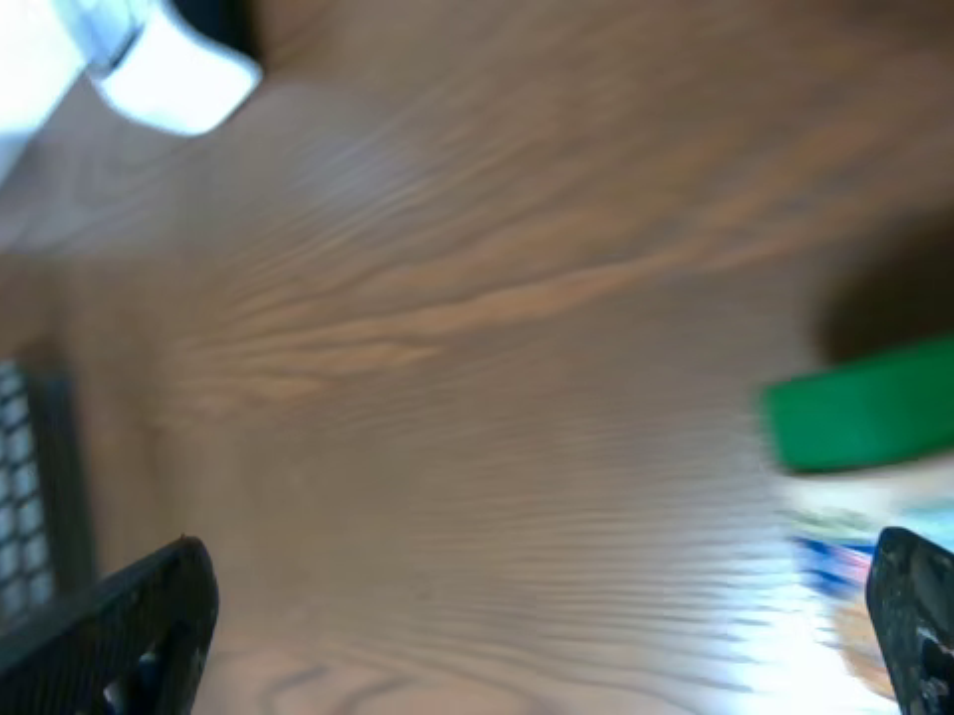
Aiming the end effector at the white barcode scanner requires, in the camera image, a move up.
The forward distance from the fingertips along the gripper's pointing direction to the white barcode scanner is 330mm.
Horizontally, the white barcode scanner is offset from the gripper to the left.
